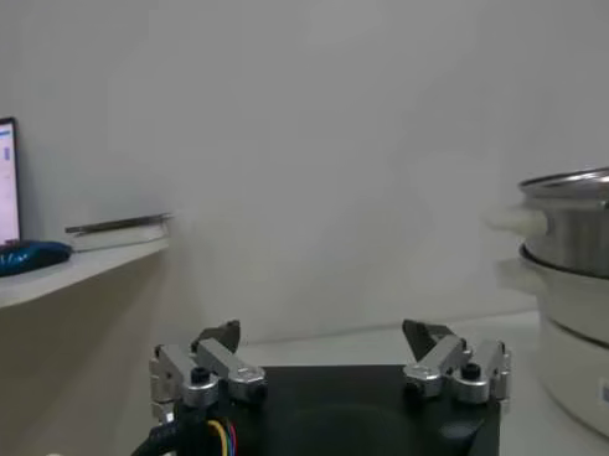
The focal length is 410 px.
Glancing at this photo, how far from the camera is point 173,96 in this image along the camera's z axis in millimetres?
663

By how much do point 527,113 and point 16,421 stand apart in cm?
106.7

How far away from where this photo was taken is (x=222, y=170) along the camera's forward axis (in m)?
0.674

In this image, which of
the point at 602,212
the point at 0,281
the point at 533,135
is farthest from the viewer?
the point at 533,135

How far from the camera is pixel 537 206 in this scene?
1.188 ft

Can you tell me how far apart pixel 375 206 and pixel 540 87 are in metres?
0.305

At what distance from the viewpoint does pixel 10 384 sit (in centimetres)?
76.4

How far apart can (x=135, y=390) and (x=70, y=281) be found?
0.402m

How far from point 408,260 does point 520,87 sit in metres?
0.315

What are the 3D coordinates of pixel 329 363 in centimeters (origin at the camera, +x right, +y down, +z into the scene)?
(3.6, 19.7, 59.0)

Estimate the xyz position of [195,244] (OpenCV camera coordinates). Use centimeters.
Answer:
(-18.7, 2.9, 69.6)

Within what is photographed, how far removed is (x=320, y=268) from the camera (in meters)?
0.686

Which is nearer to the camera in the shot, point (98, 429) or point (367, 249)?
point (367, 249)

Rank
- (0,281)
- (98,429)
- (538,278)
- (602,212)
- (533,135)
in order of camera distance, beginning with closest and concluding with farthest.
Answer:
(602,212), (538,278), (0,281), (533,135), (98,429)

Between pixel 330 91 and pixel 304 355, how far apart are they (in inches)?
16.34

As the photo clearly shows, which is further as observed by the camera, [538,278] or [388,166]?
[388,166]

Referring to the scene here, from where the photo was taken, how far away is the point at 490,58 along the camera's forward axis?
0.617 m

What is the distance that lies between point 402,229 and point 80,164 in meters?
0.555

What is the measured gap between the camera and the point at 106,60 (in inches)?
26.12

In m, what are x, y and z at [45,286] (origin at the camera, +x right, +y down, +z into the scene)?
(-0.257, 0.058, 0.398)

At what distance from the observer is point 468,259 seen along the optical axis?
66.3 cm

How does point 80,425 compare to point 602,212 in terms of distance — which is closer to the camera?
point 602,212

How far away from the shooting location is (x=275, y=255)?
68.8 centimetres
